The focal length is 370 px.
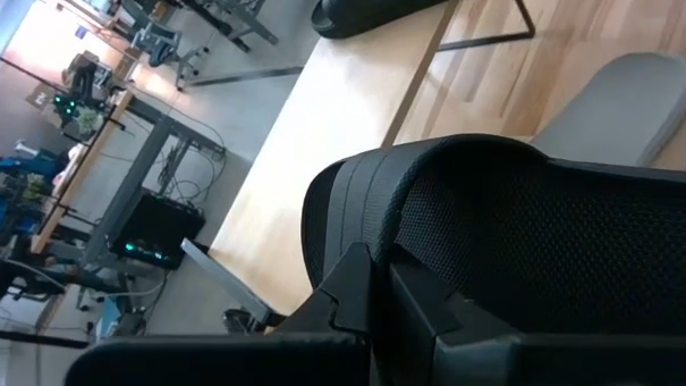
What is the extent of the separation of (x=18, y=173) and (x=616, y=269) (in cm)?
373.4

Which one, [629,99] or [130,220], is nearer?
[629,99]

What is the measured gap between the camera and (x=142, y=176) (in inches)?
109.31

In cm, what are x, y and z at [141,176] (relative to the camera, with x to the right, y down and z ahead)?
(-151.8, -12.4, 277.1)

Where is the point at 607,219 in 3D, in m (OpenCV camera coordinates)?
(0.084, 0.008, 0.115)

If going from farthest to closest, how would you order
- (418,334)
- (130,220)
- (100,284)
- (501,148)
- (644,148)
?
(100,284) → (130,220) → (644,148) → (501,148) → (418,334)

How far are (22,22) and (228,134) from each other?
2340 millimetres

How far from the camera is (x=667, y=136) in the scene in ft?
0.955

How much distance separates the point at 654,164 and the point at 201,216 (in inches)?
115.59

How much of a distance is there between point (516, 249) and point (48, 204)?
335.5 centimetres

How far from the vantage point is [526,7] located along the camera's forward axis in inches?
18.44

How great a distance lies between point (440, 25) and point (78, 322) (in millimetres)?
4414

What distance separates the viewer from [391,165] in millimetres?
111

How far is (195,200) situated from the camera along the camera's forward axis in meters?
2.947

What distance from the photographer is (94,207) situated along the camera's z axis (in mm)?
2849

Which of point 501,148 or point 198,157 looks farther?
point 198,157

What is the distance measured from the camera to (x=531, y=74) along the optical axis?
0.421 metres

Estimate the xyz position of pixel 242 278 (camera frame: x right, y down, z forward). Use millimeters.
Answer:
(-103, 87, 374)

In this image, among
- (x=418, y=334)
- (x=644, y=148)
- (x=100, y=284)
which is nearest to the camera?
(x=418, y=334)

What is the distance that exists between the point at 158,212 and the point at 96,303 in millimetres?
1457

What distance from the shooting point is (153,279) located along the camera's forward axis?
9.850ft

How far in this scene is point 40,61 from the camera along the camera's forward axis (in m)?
3.518

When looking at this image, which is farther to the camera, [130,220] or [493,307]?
[130,220]
